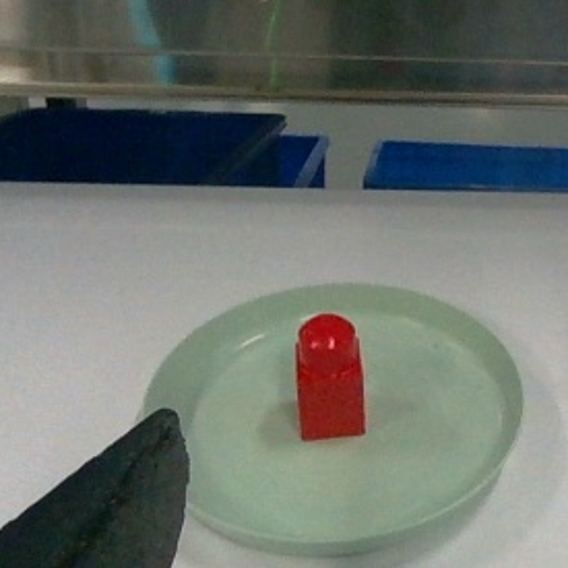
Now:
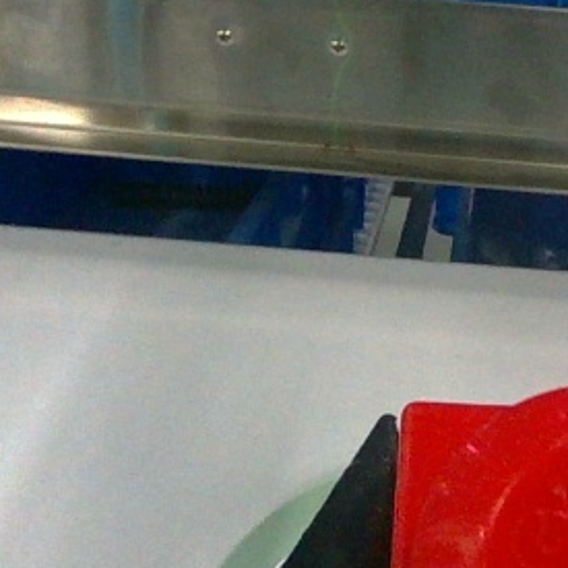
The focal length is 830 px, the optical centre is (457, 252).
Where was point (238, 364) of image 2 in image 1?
[192, 254]
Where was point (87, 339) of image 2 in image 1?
[66, 246]
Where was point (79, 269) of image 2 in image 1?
[56, 206]
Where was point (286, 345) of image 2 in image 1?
[231, 242]
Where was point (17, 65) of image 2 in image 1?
[11, 24]
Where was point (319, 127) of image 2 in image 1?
[251, 62]
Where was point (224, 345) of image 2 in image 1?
[180, 244]
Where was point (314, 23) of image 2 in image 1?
out of view
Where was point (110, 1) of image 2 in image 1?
out of view
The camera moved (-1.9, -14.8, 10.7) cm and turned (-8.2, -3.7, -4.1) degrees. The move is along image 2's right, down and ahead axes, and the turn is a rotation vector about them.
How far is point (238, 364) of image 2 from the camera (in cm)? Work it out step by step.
Match in image 1: (192, 254)
Lens distortion: small
Without the rotation = (192, 254) rotated by (8.2, 3.7, 4.1) degrees = (252, 119)
Disparity in y = 119 - 364 = -245 px
Pixels from centre = 119 - 252 = -133 px
Depth = (focal length · move down - pixels from centre · move ahead) / disparity = (830 · (-14.8) - (-133) · 10.7) / (-245) = (-12284 - (-1423.1)) / (-245) = -10860.9 / (-245) = 44.3 cm
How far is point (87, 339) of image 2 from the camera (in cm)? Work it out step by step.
Match in image 1: (66, 246)
Lens distortion: small
Without the rotation = (66, 246) rotated by (8.2, 3.7, 4.1) degrees = (131, 102)
Disparity in y = 102 - 339 = -237 px
Pixels from centre = 102 - 252 = -150 px
Depth = (focal length · move down - pixels from centre · move ahead) / disparity = (830 · (-14.8) - (-150) · 10.7) / (-237) = (-12284 - (-1605)) / (-237) = -10679 / (-237) = 45.1 cm
